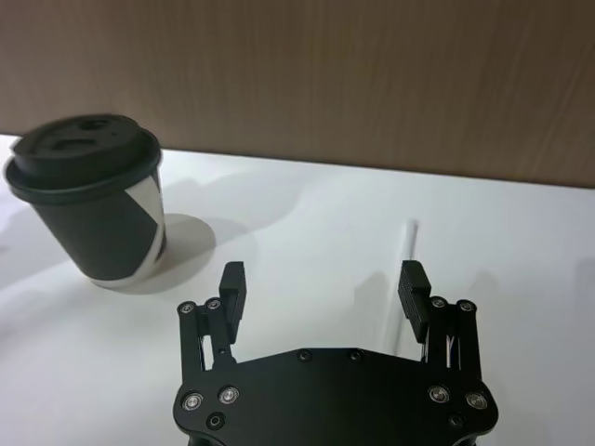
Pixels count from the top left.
Work out how far the spot at <508, 243> is from the spot at <91, 432>.
A: 34.4 centimeters
B: 56.9 centimeters

A

Which is farther from the spot the photo was taken from, the spot at <91, 432> or the spot at <456, 76>?
A: the spot at <91, 432>
B: the spot at <456, 76>

B

What depth does the camera see the spot at <508, 243> at?
A: 13.0 centimeters
B: 32.6 centimeters
C: 8.2 centimeters
D: 20.6 centimeters

B

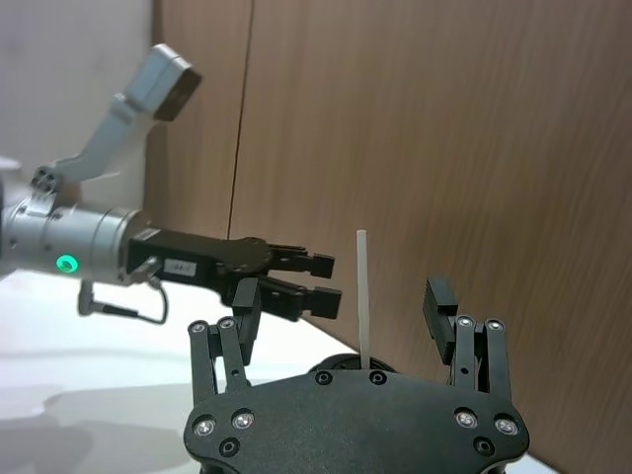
Work out how far the spot at <513, 177> is from the spot at <566, 253>.
A: 15.3 centimeters
B: 10.7 centimeters

B

Which is farther from the spot the photo was taken from, the spot at <580, 170> or the spot at <318, 266>?
A: the spot at <580, 170>
B: the spot at <318, 266>

A

What depth does the camera see the spot at <513, 177> at?
A: 47.0 centimeters
B: 78.4 centimeters

A

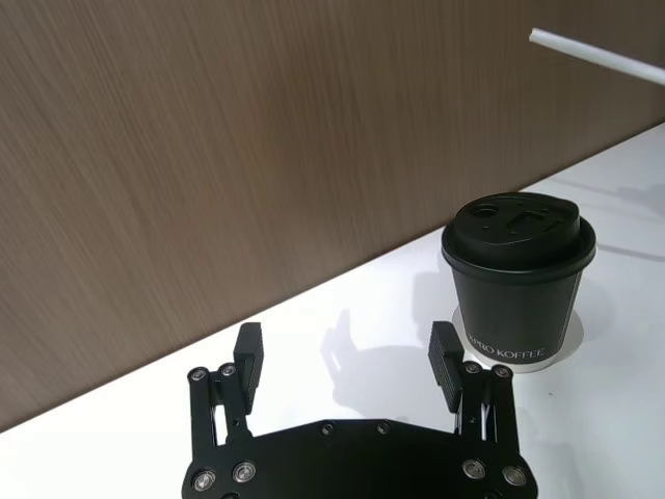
Work out how far the spot at <617, 392> is from the spot at <204, 167>.
A: 33.2 centimeters
B: 16.2 centimeters
C: 68.1 centimeters

A

Which is farther from the spot the photo was taken from, the spot at <81, 439> or the spot at <245, 345>?
A: the spot at <81, 439>
B: the spot at <245, 345>

A

What depth does the camera see the spot at <204, 167> at?
A: 15.6 centimeters
B: 147.4 centimeters
C: 33.0 centimeters
D: 69.8 centimeters

C

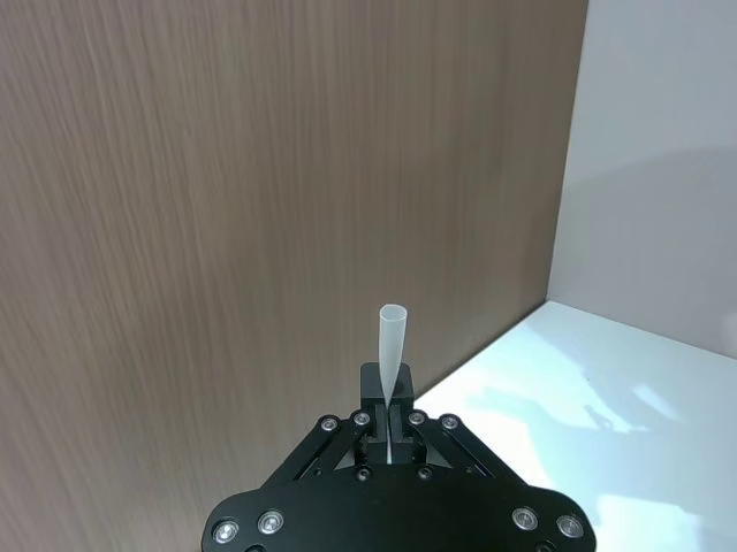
Work out how far the spot at <235, 75> is from the spot at <175, 154>.
A: 6.2 centimeters
B: 10.6 centimeters

A

Which is farther from the spot the photo was taken from, the spot at <326, 199> or the spot at <83, 17>?
A: the spot at <326, 199>
B: the spot at <83, 17>

A

What depth does the camera see the spot at <428, 89> at?
A: 20.9 centimeters
B: 76.7 centimeters
C: 40.0 centimeters
D: 10.9 centimeters

C

